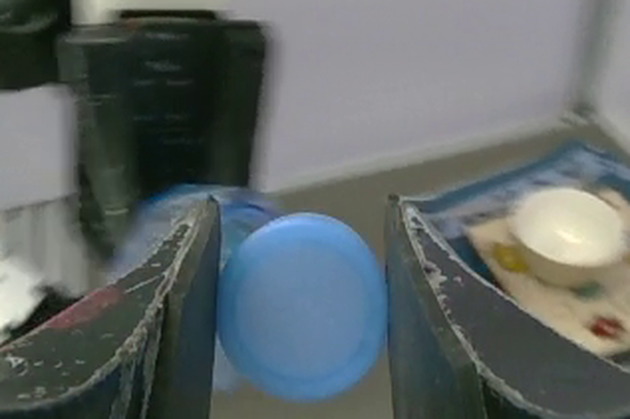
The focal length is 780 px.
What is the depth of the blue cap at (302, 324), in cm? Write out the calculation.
True size ≈ 3.3 cm
Opposite edges: (302, 215), (302, 400)
Apparent size = 400 − 215 = 185 px
Distance from the camera = focal length × true size / apparent size = 780 × 3.3 / 185 = 13.9 cm
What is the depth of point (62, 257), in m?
0.888
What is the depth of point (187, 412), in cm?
10.1
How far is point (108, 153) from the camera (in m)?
0.311
